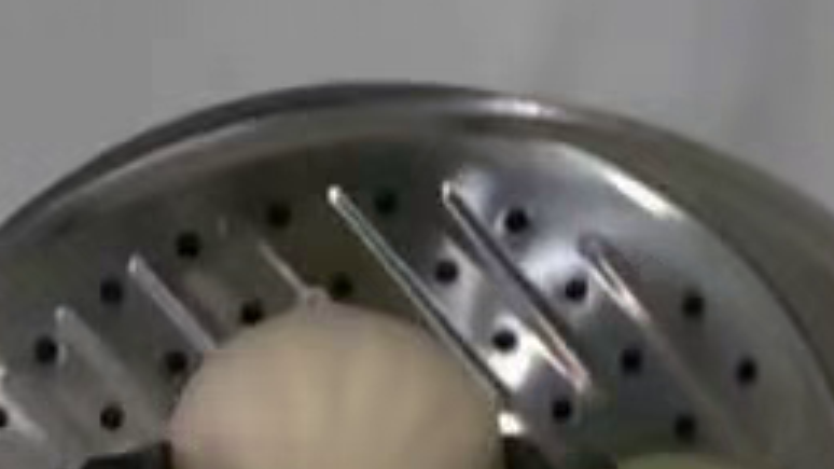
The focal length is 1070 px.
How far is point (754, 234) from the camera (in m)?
0.28
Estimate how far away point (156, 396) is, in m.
0.28
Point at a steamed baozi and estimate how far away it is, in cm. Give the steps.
Pixel: (321, 441)
Edge pixels: (169, 430), (492, 421)
Size in pixels = √((492 − 169)² + (430 − 421)²) = 323 px
Actual size ≈ 7.2 cm
Depth = focal length × actual size ÷ size in pixels = 1070 × 7.2 ÷ 323 = 23.9 cm
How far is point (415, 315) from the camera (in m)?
0.29
